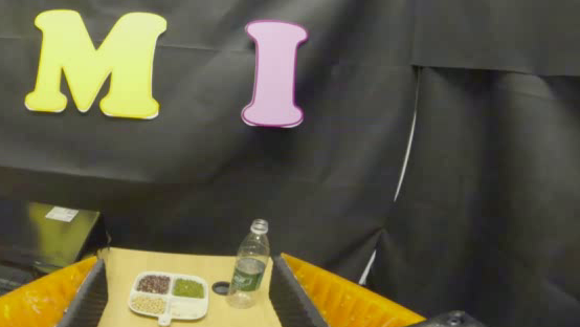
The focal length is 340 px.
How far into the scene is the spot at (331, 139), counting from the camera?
902mm or so.
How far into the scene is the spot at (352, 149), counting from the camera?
927mm or so.
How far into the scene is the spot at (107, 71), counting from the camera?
686mm or so.
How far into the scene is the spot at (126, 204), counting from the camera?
772mm or so.
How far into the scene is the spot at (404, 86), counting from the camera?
926mm or so.
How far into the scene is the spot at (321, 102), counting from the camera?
873mm or so.
